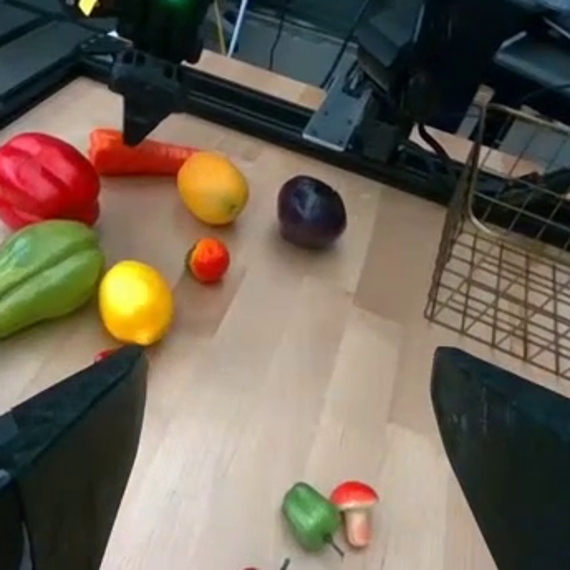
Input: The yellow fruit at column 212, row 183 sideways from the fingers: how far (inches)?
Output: About 1.6 in left, I think.
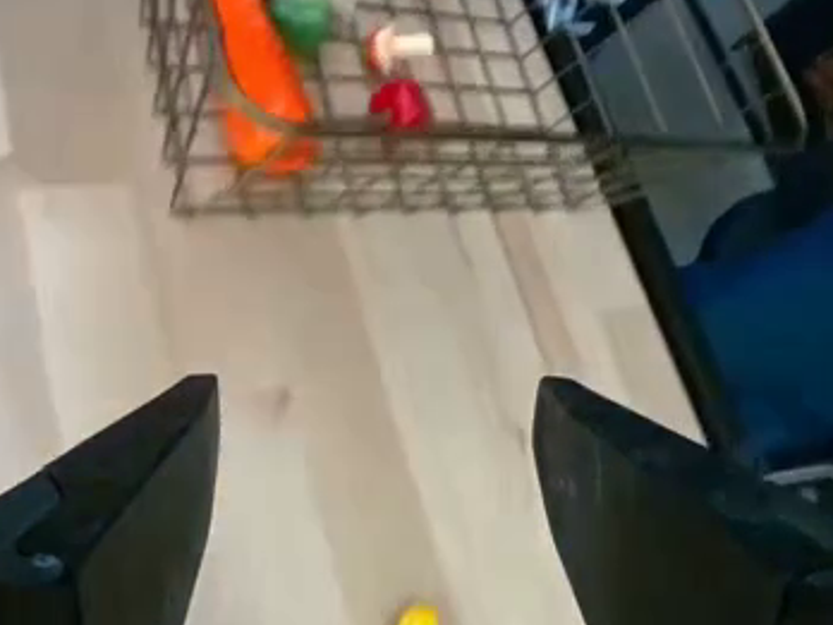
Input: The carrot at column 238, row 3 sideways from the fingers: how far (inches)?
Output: About 1.8 in left, I think.
